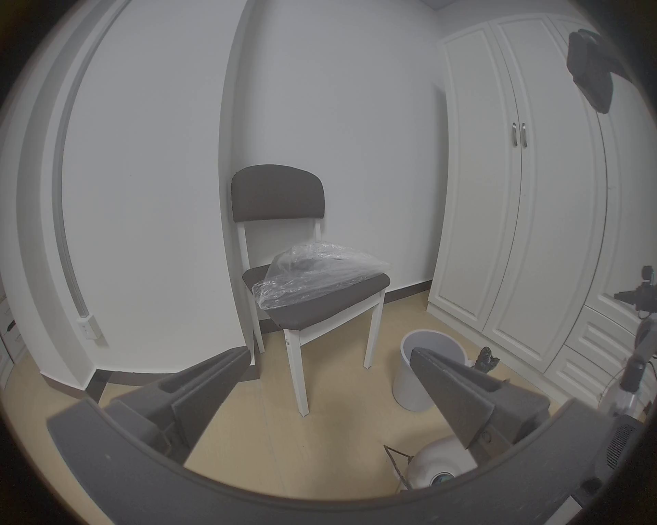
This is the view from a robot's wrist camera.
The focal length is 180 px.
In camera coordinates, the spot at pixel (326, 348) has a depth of 806 millimeters.
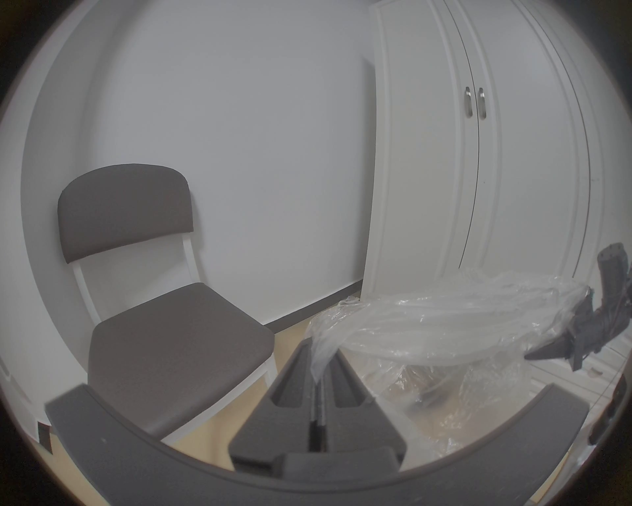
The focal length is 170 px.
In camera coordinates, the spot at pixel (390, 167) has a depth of 600 millimeters.
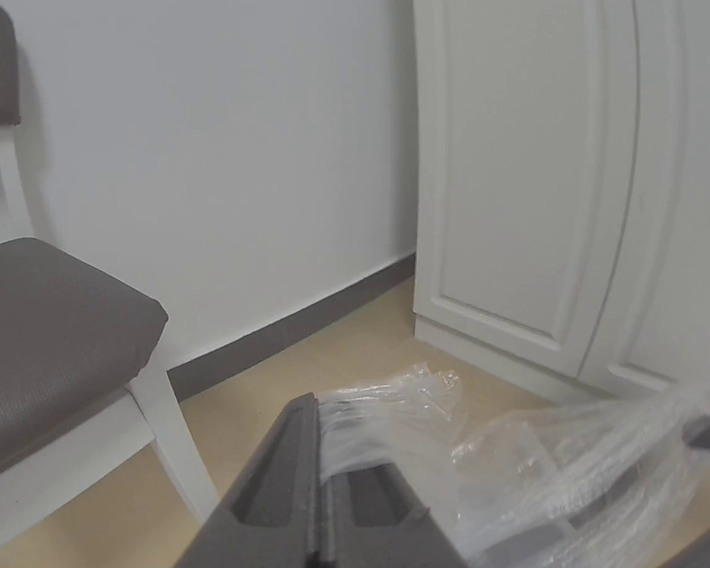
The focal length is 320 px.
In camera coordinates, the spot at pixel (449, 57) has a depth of 503 millimeters.
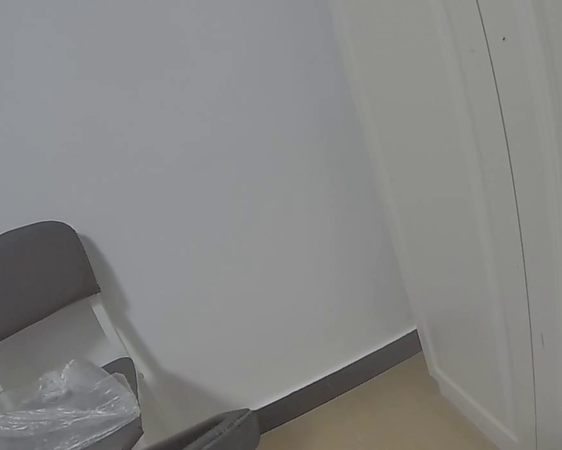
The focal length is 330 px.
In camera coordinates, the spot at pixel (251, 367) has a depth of 927 millimeters.
